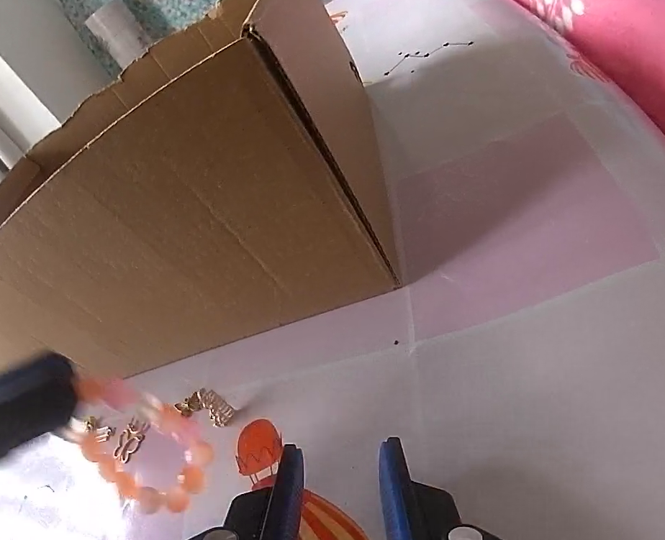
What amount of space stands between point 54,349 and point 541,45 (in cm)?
35.4

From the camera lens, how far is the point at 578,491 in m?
0.100

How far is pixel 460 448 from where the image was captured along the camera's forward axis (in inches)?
4.96

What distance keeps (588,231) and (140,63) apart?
13.12 inches

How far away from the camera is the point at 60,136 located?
33.8cm

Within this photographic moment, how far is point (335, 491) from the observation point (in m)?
0.134

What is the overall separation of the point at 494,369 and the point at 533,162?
0.107 meters

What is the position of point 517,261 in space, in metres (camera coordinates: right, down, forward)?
(0.071, -0.005, 0.162)

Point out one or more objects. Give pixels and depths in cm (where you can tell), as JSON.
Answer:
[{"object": "orange bead bracelet", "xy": [159, 450]}, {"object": "gold clip", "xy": [216, 408], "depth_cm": 17.5}, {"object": "mat", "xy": [522, 321], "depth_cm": 14.4}]

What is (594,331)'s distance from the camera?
0.422 feet

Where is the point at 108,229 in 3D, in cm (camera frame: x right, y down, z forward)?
(-8.7, -1.9, 15.7)

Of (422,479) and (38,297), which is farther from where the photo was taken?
(38,297)

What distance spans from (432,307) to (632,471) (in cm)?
9.5

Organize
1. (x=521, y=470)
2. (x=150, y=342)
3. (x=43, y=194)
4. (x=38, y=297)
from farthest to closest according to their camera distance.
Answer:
(x=150, y=342)
(x=38, y=297)
(x=43, y=194)
(x=521, y=470)

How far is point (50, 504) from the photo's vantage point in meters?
0.196

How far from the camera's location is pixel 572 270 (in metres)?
0.147

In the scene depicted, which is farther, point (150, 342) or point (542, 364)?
point (150, 342)

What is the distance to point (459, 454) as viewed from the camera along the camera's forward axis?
0.125m
